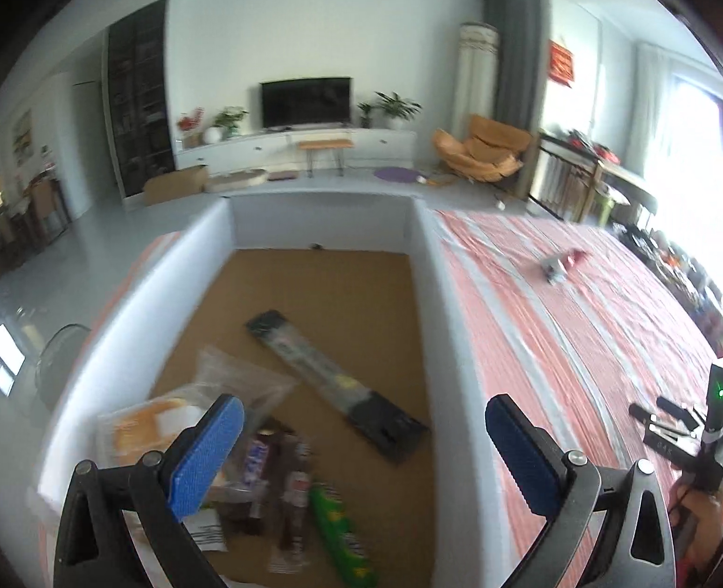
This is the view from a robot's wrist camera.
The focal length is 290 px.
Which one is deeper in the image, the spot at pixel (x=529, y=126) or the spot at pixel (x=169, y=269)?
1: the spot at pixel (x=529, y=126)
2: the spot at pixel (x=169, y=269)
1
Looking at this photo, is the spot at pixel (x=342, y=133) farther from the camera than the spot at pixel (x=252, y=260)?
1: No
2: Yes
2
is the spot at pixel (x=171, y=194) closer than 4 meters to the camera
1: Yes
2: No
1
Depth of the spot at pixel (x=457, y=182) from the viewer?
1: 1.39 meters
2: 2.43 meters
2
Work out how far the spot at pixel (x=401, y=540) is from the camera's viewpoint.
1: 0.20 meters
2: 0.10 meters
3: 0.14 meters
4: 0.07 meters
3
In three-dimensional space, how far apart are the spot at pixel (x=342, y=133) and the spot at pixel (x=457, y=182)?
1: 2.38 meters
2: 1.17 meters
2
